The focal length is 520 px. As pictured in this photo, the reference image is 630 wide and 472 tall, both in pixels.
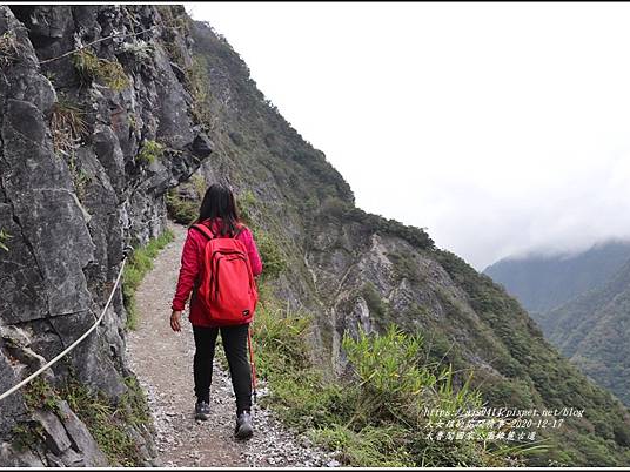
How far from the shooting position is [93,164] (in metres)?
5.75

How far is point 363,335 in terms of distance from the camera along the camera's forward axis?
5.96 metres

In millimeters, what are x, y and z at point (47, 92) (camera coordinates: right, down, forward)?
(-2377, -1280, 4603)

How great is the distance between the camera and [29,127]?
4318 mm

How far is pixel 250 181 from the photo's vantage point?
58.0 m

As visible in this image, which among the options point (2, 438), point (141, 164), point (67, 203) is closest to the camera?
point (2, 438)

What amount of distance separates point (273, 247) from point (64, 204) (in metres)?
10.6

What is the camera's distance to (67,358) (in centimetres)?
435

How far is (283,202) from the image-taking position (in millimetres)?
69031

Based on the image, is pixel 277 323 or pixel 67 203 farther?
pixel 277 323

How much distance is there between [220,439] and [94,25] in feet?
17.6

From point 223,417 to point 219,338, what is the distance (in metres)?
2.92

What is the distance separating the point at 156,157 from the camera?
1332 cm

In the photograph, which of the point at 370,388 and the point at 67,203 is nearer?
the point at 67,203

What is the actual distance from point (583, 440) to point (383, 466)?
3525 centimetres

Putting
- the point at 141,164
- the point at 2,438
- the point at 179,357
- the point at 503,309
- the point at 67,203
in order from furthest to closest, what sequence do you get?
1. the point at 503,309
2. the point at 141,164
3. the point at 179,357
4. the point at 67,203
5. the point at 2,438

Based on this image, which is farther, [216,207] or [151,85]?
[151,85]

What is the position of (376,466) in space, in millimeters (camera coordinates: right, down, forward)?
(566, 2115, 4719)

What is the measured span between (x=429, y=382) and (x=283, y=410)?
65.9 inches

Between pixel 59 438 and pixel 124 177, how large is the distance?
176 inches

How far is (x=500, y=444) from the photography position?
5.51 m

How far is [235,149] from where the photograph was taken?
204 feet

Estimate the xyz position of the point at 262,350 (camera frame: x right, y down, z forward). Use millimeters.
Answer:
(-817, 1792, 8068)
